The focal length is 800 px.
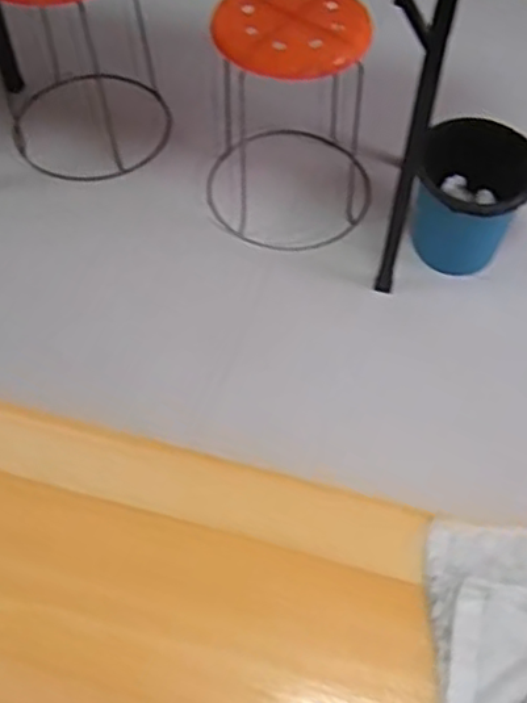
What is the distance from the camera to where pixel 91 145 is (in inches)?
76.70

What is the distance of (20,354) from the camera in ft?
6.368

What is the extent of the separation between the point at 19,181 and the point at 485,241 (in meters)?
1.111

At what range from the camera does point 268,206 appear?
5.952 feet

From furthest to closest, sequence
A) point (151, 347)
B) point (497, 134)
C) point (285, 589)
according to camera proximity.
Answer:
point (151, 347) > point (497, 134) > point (285, 589)

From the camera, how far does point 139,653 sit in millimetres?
569

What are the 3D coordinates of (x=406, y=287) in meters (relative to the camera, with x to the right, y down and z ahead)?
(0.322, -0.145, 1.776)

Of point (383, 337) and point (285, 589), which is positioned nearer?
point (285, 589)

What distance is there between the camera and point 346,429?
1851 millimetres

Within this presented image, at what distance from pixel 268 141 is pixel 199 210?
23.7 centimetres

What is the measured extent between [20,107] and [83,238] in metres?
0.377

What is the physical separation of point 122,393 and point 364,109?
2.787ft

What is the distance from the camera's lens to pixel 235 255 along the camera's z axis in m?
1.816

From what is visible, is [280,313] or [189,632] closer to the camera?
[189,632]

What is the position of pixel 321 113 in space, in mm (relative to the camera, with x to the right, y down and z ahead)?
(129, -532, 1773)

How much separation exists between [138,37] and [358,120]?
2.071ft

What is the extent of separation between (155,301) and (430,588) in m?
1.424

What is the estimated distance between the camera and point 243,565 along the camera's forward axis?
1.922 feet

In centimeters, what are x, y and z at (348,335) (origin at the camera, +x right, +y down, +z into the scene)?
(18.9, -3.5, 176.1)

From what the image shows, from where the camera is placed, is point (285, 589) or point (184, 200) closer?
point (285, 589)

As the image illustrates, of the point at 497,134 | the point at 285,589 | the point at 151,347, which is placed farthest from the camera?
the point at 151,347

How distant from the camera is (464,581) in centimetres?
54.1

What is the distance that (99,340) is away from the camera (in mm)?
1913
